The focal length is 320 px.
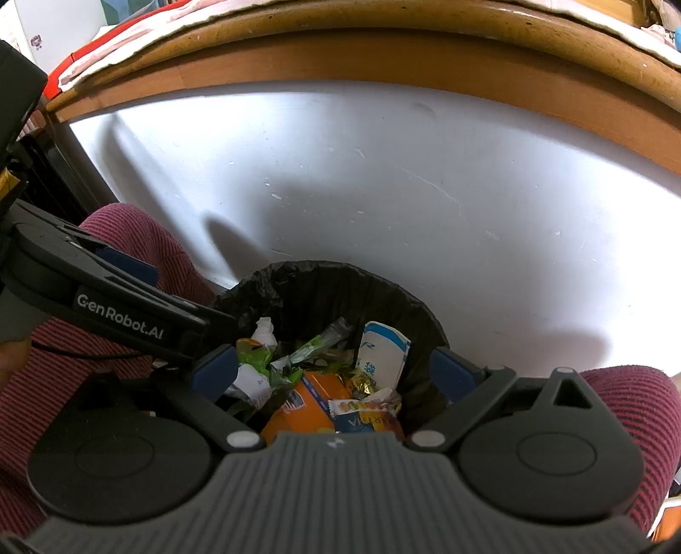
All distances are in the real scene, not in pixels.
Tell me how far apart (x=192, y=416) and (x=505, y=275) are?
31.6cm

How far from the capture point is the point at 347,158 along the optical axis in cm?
28.5

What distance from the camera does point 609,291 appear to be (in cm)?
23.2

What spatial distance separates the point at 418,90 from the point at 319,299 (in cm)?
26.4

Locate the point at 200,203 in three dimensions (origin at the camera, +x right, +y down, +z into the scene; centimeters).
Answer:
(-23.1, -11.8, 49.1)

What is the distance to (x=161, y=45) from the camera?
0.20 m

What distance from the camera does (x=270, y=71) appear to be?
0.701ft

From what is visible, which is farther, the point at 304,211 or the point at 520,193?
the point at 304,211

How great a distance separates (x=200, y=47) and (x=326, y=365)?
369mm

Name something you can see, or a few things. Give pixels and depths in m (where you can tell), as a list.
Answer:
- dark cable (86, 356)
- orange box (307, 405): 0.326 m
- packet (383, 354): 0.357 m

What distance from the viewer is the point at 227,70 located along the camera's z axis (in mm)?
227

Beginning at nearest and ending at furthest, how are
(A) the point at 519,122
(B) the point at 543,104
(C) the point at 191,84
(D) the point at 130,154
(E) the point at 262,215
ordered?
1. (B) the point at 543,104
2. (A) the point at 519,122
3. (C) the point at 191,84
4. (E) the point at 262,215
5. (D) the point at 130,154

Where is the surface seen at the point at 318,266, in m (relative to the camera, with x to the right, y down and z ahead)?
(-0.023, -0.007, 0.372)

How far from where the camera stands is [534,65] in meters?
0.12

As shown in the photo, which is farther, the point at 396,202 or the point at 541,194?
the point at 396,202

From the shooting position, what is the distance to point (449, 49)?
0.14 m

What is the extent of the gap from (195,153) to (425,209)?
1.038 feet

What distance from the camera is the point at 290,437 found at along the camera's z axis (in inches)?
2.27
